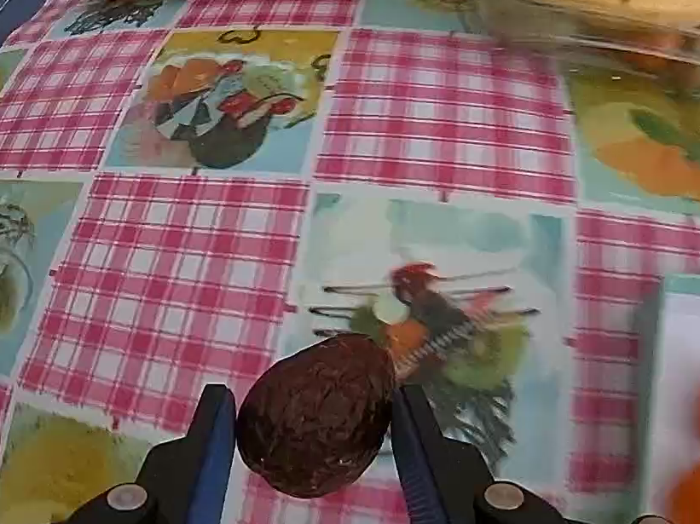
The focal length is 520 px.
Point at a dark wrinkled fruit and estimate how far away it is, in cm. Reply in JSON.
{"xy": [312, 423], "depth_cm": 10.6}
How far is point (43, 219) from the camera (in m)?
0.25
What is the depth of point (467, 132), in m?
0.23
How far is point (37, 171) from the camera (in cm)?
26.3
